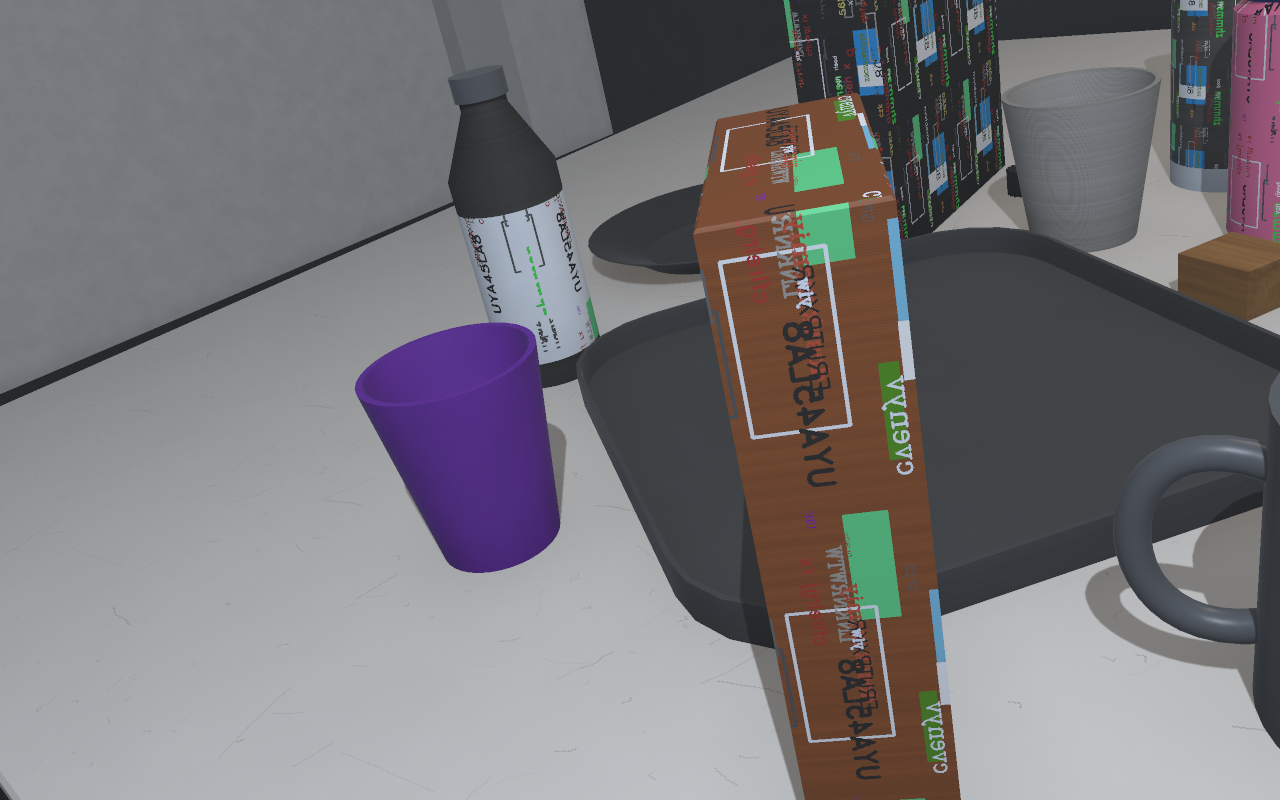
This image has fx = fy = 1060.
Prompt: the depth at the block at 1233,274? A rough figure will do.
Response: 50 cm.

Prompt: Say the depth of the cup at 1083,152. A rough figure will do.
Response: 58 cm.

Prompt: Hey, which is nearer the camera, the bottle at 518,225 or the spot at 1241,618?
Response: The spot at 1241,618.

